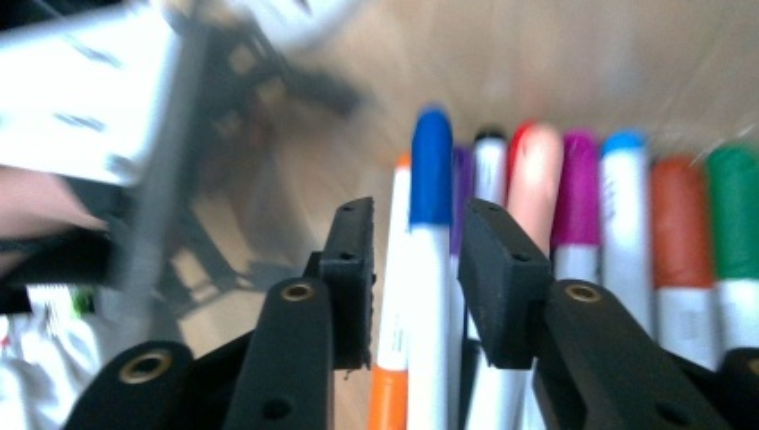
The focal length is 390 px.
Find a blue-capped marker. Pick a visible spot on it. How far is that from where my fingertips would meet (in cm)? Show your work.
Where the fingertips would meet: pixel (409, 237), depth ≈ 11.2 cm
Blue-capped marker: pixel (430, 215), depth ≈ 14.4 cm
Ahead = object depth - fingertip depth = 14.4 - 11.2 = 3.2 cm
Right of the fingertips ≈ 1.0 cm
Down from the fingertips ≈ -0.6 cm
Distance = √(ahead² + right² + down²) = √(3.2² + 1.0² + (-0.6)²) = 3.4 cm
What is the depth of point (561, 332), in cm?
6.8
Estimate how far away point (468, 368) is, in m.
0.143
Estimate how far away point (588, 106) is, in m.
0.169
